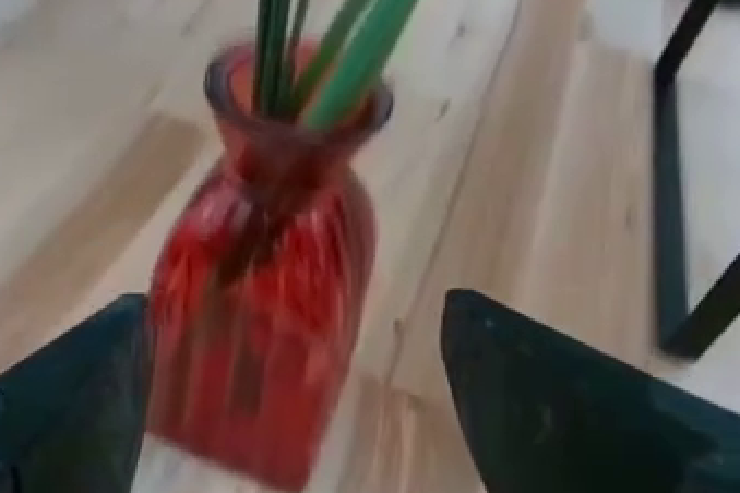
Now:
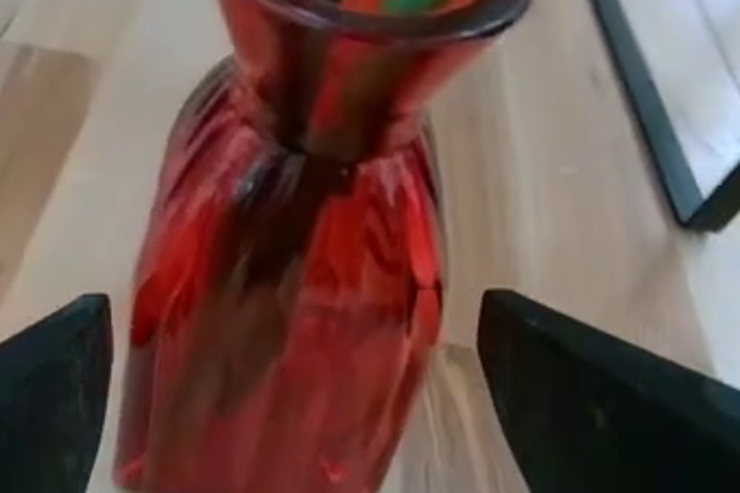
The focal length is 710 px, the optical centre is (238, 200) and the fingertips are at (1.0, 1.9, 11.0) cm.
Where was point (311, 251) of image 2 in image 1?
[256, 269]
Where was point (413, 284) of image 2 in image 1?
[328, 304]
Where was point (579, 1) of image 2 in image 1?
[644, 151]
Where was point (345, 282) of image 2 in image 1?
[277, 294]
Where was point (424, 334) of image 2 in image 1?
[342, 345]
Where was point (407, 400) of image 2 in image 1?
[332, 396]
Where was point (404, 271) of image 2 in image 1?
[316, 295]
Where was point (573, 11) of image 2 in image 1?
[633, 159]
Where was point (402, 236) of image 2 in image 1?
[322, 269]
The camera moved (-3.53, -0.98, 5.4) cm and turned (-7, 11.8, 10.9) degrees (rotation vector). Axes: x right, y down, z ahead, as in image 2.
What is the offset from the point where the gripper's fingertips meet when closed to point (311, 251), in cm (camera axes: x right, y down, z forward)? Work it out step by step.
Same point in image 1: (256, 269)
Lens distortion: small
Corrected for the turn = (256, 269) rotated by (7, -11.8, -10.9) degrees = (114, 192)
Disparity in x = 114 - 311 = -197 px
Pixels from centre = 114 - 238 = -124 px
Depth = (focal length × move right - pixels from centre × move ahead) / disparity = (710 × (-3.53) - (-124) × 5.4) / (-197) = (-2506.3 - (-669.6)) / (-197) = -1836.7 / (-197) = 9.3 cm
Right of the camera = (x - centre x) × depth / focal length = (311 - 238) × 9.3 / 710 = 1.0 cm
Down from the camera = (y - centre y) × depth / focal length = (251 - 200) × 9.3 / 710 = 0.7 cm
From the fingertips = (right, down, depth) - fingertips = (1.0, 0.7, 9.3) - (1.0, 1.9, 11.0) = (0.0, -1.2, -1.7) cm
Is that point where the fingertips would close? maybe
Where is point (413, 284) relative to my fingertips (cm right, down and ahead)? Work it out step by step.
Same point in image 1: (328, 304)
Lens distortion: small
Corrected for the turn = (328, 304) rotated by (7, -11.8, -10.9) degrees = (191, 212)
Disparity in x = 191 - 413 = -222 px
Pixels from centre = 191 - 238 = -47 px
Depth = (focal length × move right - pixels from centre × move ahead) / disparity = (710 × (-3.53) - (-47) × 5.4) / (-222) = (-2506.3 - (-253.8)) / (-222) = -2252.5 / (-222) = 10.1 cm
Right of the camera = (x - centre x) × depth / focal length = (413 - 238) × 10.1 / 710 = 2.5 cm
Down from the camera = (y - centre y) × depth / focal length = (284 - 200) × 10.1 / 710 = 1.2 cm
From the fingertips = (right, down, depth) - fingertips = (2.5, 1.2, 10.1) - (1.0, 1.9, 11.0) = (1.5, -0.7, -0.9) cm
Is that point where the fingertips would close? yes
